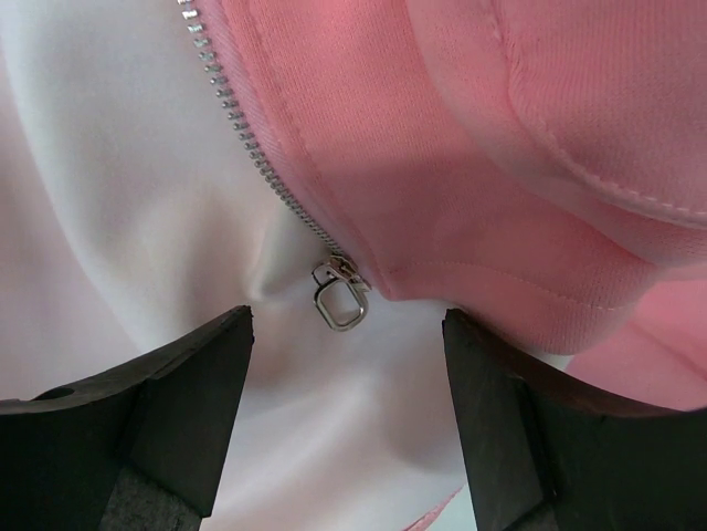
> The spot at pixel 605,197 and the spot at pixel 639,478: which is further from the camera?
Farther: the spot at pixel 605,197
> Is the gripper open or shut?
The gripper is open, with a gap between its two black fingers.
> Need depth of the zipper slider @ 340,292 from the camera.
The camera is 0.160 m from the zipper slider @ 340,292.
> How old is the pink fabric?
The photo can't show how old the pink fabric is.
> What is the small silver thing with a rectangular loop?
It's a zipper slider with its pull tab.
